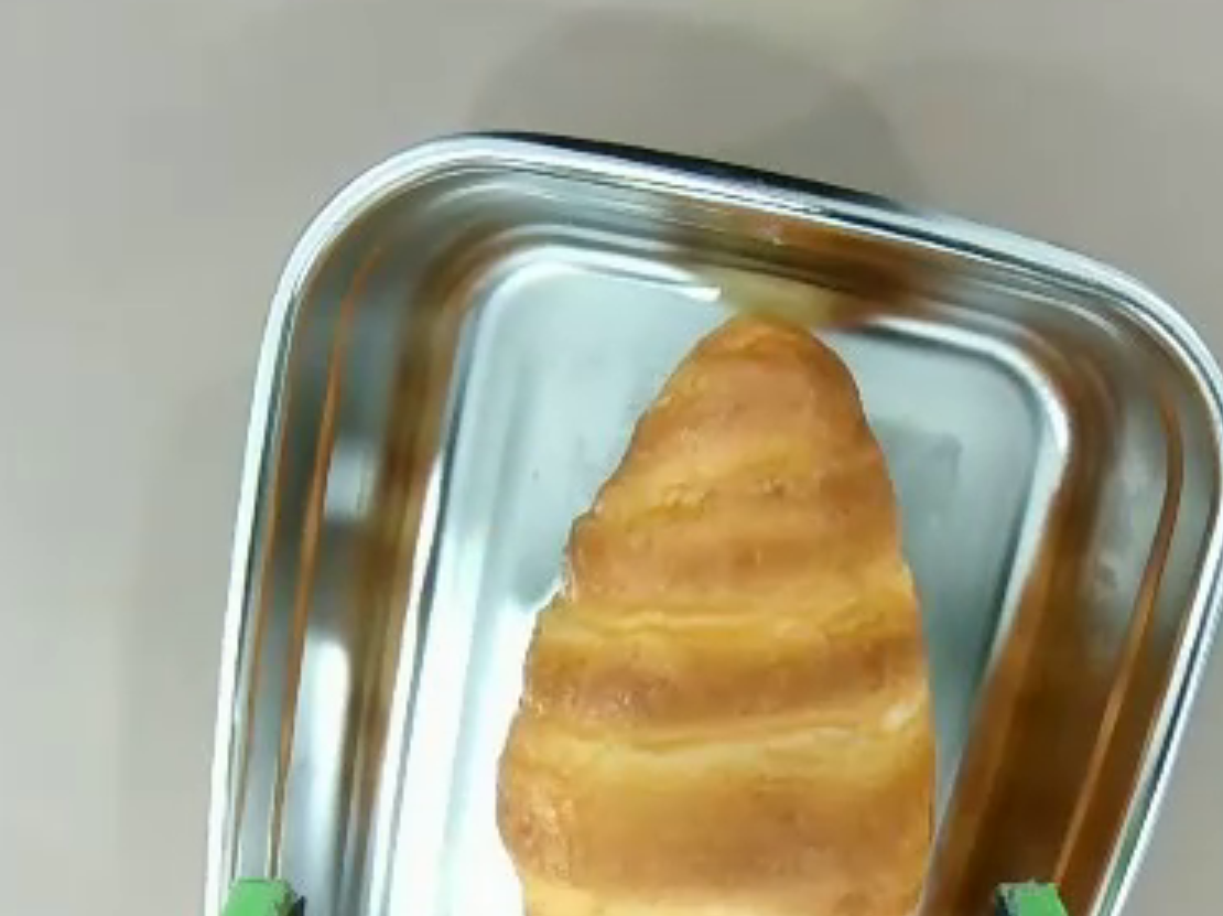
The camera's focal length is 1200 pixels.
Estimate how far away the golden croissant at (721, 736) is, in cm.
17.6
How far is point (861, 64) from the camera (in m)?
0.18
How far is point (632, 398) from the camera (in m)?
0.20
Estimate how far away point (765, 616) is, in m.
0.16
